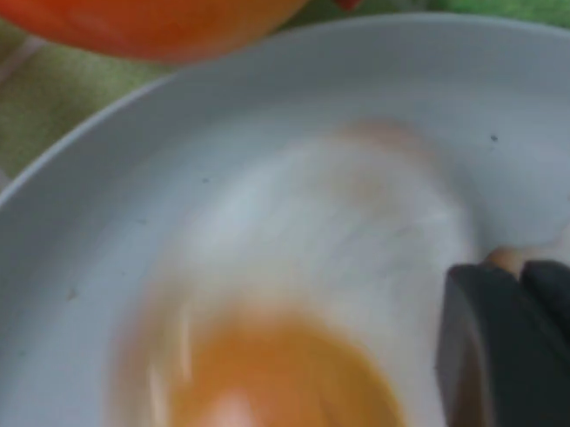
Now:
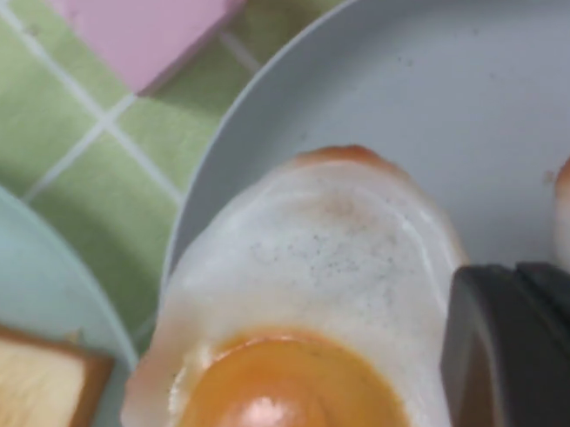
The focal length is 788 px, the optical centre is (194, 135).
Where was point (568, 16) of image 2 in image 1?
[423, 123]
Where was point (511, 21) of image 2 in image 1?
[348, 130]
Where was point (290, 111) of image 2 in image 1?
[43, 261]
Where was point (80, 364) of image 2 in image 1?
out of view
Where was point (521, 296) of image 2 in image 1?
on the gripper
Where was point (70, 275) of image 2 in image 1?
out of view
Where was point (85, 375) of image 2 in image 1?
out of view
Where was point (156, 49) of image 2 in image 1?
out of view
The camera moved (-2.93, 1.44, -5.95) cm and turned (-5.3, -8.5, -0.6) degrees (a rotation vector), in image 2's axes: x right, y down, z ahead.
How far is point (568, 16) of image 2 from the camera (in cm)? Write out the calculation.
Same point in image 1: (423, 123)
Lens distortion: small
Without the rotation = (423, 123) rotated by (5.3, 8.5, 0.6) degrees = (559, 50)
Parallax in y = 50 - 16 = 34 px
Pixels from centre = 50 - 135 = -85 px
Depth = (focal length * move down - pixels from centre * move ahead) / parallax = (788 * 1.44 - (-85) * (-5.95)) / 34 = (1134.72 - 505.75) / 34 = 628.97 / 34 = 18.5 cm
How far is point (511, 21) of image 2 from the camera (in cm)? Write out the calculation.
Same point in image 1: (348, 130)
Lens distortion: small
Without the rotation = (348, 130) rotated by (5.3, 8.5, 0.6) degrees = (476, 57)
Parallax in y = 57 - 21 = 36 px
Pixels from centre = 57 - 135 = -78 px
Depth = (focal length * move down - pixels from centre * move ahead) / parallax = (788 * 1.44 - (-78) * (-5.95)) / 36 = (1134.72 - 464.1) / 36 = 670.62 / 36 = 18.6 cm
